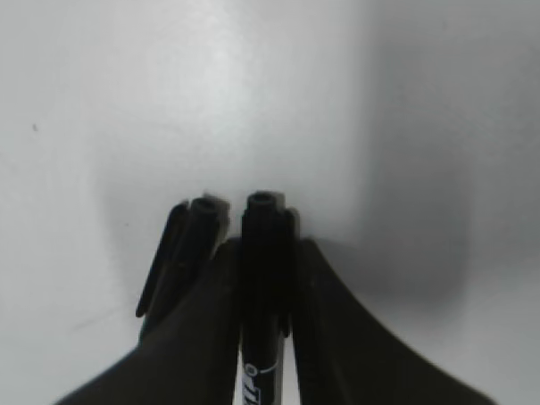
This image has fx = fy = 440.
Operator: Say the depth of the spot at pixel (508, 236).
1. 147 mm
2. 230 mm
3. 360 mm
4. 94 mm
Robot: 4
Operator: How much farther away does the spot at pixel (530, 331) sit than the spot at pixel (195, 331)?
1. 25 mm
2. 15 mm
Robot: 1
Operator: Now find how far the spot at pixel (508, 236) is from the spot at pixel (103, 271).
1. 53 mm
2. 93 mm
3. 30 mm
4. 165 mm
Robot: 2
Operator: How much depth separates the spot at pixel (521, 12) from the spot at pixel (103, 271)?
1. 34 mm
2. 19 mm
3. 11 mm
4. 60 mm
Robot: 1
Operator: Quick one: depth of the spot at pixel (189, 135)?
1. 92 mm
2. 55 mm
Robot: 1
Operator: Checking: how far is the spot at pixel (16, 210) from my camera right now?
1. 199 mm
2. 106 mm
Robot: 2
